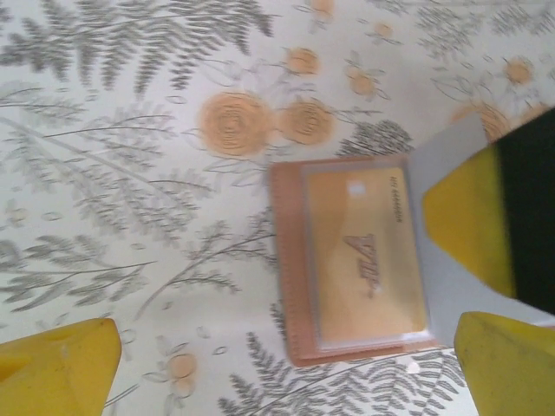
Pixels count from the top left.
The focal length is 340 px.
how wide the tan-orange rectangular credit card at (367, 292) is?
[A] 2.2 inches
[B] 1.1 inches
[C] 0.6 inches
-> [A] 2.2 inches
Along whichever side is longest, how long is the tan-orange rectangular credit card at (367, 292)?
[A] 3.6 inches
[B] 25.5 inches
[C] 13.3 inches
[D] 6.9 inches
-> [A] 3.6 inches
